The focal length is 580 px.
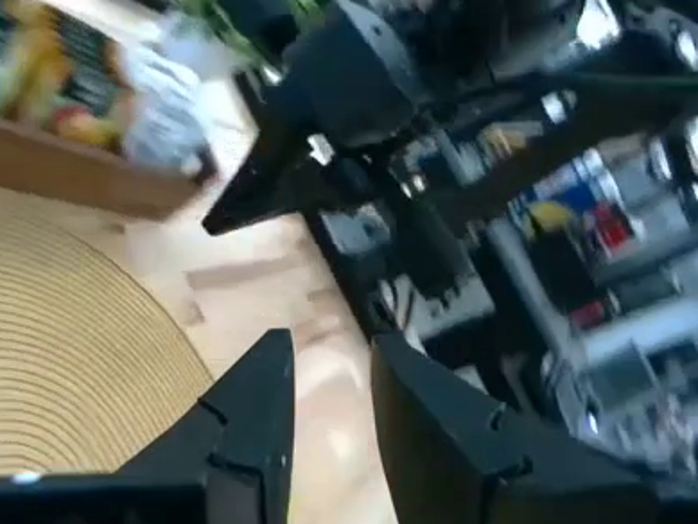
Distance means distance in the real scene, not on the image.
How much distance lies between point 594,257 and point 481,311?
0.26 meters

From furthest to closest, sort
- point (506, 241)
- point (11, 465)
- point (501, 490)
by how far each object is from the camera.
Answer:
1. point (506, 241)
2. point (11, 465)
3. point (501, 490)

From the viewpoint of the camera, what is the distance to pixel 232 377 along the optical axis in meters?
0.08

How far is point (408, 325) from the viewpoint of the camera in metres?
0.76

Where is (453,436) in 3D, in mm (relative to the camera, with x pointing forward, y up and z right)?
(71, -21, 12)

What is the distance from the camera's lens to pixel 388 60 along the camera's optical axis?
231 millimetres

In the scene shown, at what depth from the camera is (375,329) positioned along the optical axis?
2.284ft

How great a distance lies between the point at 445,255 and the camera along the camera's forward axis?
0.27 meters

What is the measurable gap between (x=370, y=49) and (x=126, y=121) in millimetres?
221

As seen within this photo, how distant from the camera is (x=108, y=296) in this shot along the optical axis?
0.37 meters

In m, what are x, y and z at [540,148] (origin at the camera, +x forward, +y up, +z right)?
(0.589, 0.112, 0.186)

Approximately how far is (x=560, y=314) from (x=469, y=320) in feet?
0.70

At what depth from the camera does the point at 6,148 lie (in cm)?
30.8

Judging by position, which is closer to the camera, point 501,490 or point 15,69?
point 501,490

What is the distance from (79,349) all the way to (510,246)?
2.905 feet

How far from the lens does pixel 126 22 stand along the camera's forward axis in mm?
560

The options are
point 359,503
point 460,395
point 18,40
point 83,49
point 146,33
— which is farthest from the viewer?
point 146,33

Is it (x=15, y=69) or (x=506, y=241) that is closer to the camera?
(x=15, y=69)

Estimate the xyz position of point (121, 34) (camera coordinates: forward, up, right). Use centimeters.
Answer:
(54.1, 22.1, -22.2)

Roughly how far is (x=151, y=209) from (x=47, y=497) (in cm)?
42.8

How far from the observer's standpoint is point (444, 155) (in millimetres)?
1027

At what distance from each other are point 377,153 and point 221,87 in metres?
0.47

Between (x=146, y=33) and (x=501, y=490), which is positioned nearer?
(x=501, y=490)
